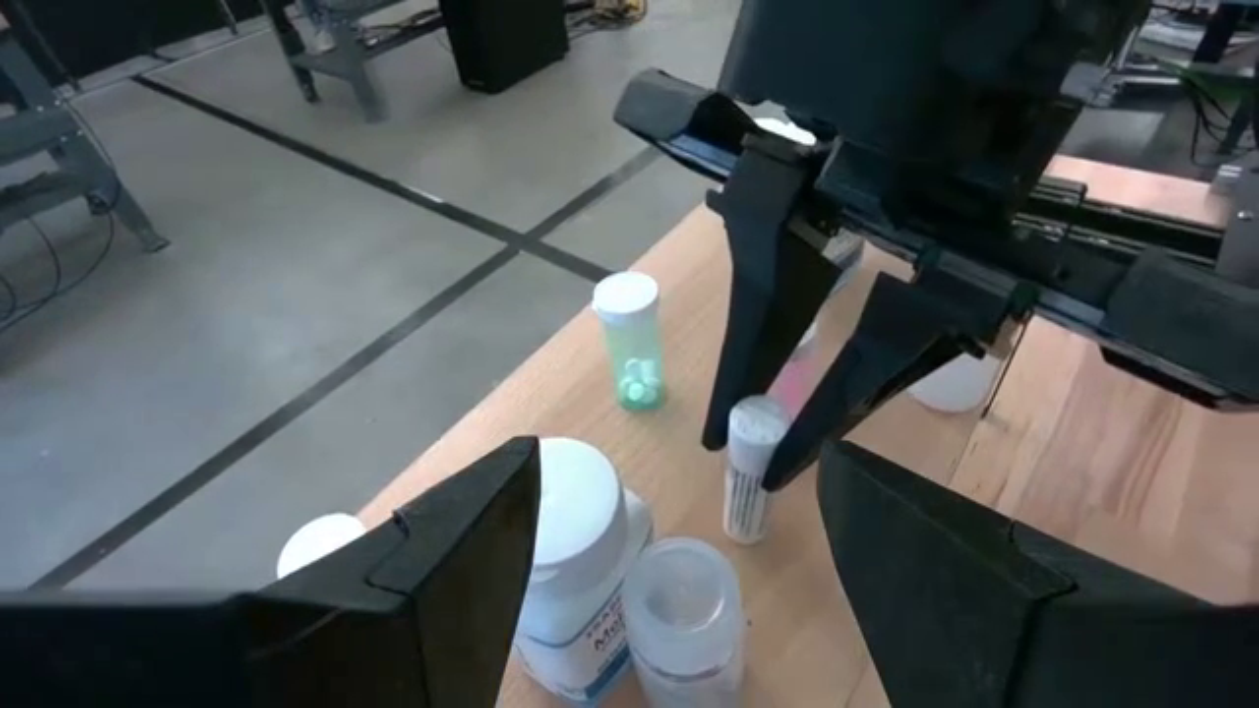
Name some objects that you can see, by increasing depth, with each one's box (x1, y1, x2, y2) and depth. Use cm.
- white round lid: [531, 439, 628, 582]; 15.9 cm
- white pill bottle: [515, 439, 653, 706]; 16.9 cm
- clear plastic vial: [624, 539, 746, 708]; 17.0 cm
- clear plastic vial: [724, 395, 791, 545]; 19.7 cm
- white round lid: [728, 395, 791, 476]; 19.7 cm
- clear plastic vial: [592, 271, 665, 411]; 25.6 cm
- white round lid: [592, 271, 659, 324]; 25.9 cm
- gray metal stand: [0, 30, 169, 252]; 212.0 cm
- gray metal stand: [262, 0, 445, 122]; 299.0 cm

